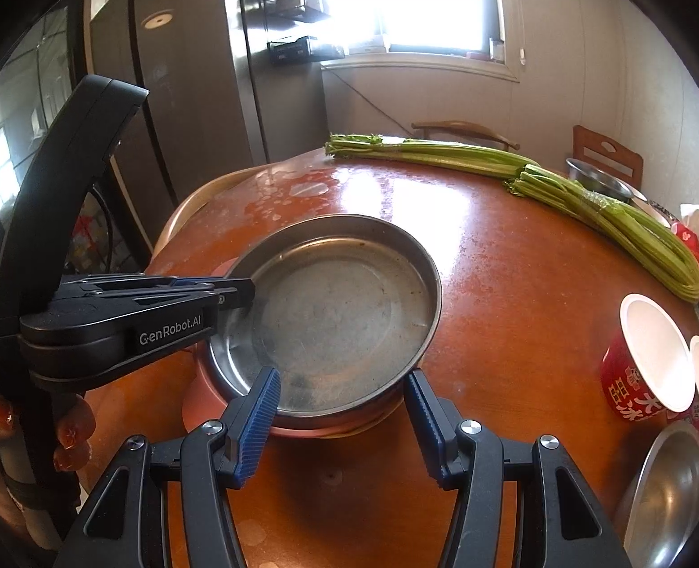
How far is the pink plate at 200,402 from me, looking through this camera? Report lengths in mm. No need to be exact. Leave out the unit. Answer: 115
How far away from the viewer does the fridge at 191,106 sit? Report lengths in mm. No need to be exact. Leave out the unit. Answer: 665
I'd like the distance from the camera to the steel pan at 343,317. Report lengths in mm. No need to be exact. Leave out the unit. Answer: 154
